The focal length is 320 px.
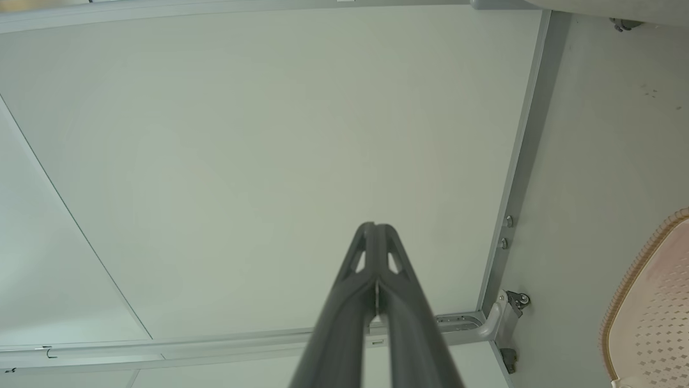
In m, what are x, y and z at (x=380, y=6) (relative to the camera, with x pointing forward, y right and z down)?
(0.632, 0.073, -0.375)

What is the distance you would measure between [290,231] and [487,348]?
715mm

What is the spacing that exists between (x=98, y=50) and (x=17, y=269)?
76.3 centimetres

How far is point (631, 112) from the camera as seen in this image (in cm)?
50.9

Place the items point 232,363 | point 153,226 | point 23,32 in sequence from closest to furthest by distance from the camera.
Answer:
point 23,32 → point 153,226 → point 232,363

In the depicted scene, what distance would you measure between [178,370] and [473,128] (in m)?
1.151

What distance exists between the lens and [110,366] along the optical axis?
3.432ft

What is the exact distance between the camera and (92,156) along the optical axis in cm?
77.6

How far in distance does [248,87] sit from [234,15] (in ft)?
0.454

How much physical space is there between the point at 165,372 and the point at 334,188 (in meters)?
0.825

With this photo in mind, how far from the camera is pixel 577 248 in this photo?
26.04 inches

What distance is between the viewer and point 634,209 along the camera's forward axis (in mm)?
511

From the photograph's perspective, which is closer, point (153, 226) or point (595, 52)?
point (595, 52)

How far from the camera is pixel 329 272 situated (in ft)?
3.168

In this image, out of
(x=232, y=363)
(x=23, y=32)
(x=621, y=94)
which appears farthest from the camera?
(x=232, y=363)

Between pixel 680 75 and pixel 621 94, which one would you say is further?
pixel 621 94

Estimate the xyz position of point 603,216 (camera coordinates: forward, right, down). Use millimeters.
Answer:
(585, 519, 45)

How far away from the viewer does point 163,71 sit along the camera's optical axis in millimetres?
687

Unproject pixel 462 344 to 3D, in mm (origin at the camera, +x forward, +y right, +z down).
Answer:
(958, 378, 481)

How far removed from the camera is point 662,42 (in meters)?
0.444

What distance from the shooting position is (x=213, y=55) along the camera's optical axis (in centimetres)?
67.5

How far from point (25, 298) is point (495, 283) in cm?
155.4

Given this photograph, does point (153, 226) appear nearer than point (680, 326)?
No
